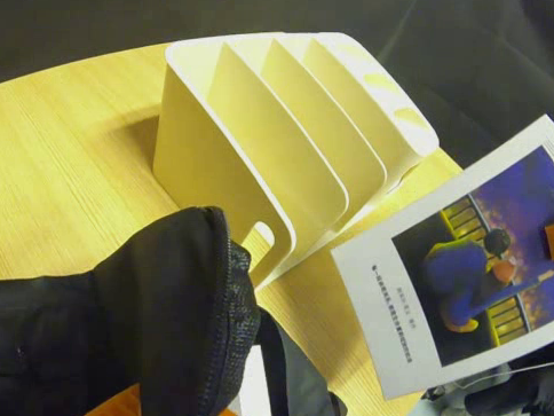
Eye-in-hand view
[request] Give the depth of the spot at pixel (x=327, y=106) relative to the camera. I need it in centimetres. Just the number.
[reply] 41.4
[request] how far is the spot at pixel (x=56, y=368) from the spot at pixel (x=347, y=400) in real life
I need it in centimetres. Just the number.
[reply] 31.3
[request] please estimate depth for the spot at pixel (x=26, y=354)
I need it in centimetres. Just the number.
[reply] 21.9
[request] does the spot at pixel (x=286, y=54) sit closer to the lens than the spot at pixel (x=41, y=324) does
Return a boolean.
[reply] false
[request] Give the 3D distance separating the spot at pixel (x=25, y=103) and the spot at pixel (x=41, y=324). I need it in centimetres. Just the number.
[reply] 37.5
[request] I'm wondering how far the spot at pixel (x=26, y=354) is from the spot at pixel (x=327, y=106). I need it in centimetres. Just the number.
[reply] 42.0
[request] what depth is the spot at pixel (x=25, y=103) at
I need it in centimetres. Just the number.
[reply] 41.5
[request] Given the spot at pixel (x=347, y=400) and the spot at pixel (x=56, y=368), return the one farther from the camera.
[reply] spot at pixel (x=347, y=400)
